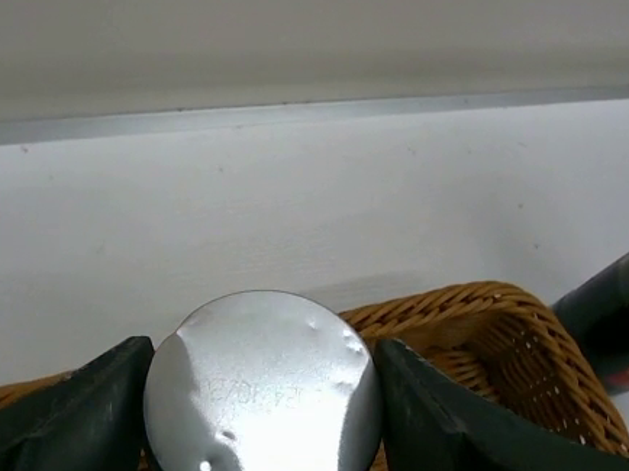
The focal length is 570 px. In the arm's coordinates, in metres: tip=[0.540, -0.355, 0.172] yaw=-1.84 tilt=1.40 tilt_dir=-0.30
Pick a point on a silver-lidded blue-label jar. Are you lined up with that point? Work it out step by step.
Silver-lidded blue-label jar: pixel (264, 405)
Spot straight below the gripper: (262, 352)
Gap right in the image ≈ -0.002 m
Gap up in the image ≈ -0.017 m
Image right, in the arm's axes = (cos(yaw), sin(yaw)) = (cos(-1.84), sin(-1.84)) = (-0.266, -0.964)
Image up, in the arm's axes = (-sin(yaw), cos(yaw)) = (0.964, -0.266)
Move = gap right × image right + gap up × image up = -0.002 × (-0.266, -0.964) + (-0.017) × (0.964, -0.266) = (-0.016, 0.006) m
Target = tip + move = (0.540, -0.355) + (-0.016, 0.006) = (0.524, -0.349) m
Length of the move = √((-0.016)² + 0.006²) = 0.017 m
Lined up (within 0.02 m)? 0.017 < 0.02, so yes
